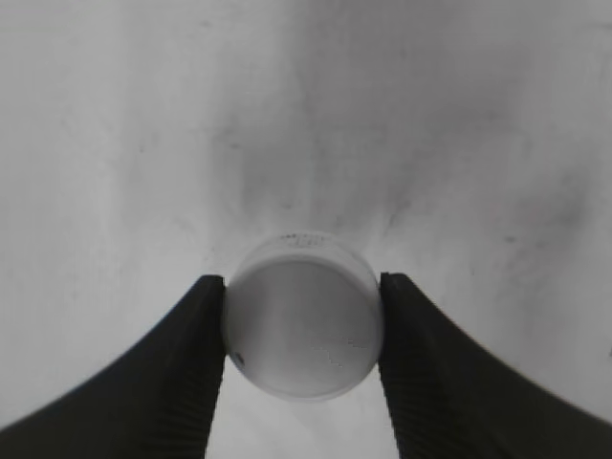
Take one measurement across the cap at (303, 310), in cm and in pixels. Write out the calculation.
True span ≈ 4.2 cm
Endpoints: (303, 232), (303, 400)
Apparent span = 400 - 232 = 168 px
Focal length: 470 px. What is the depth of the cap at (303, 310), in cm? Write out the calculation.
Distance = focal length · true span / apparent span = 470 · 4.2 / 168 = 11.8 cm
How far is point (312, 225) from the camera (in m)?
0.139
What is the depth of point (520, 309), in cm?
14.3
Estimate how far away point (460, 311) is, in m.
0.144
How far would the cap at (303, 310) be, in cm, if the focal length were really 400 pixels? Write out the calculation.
Distance = focal length · true span / apparent span = 400 · 4.2 / 168 = 10.0 cm
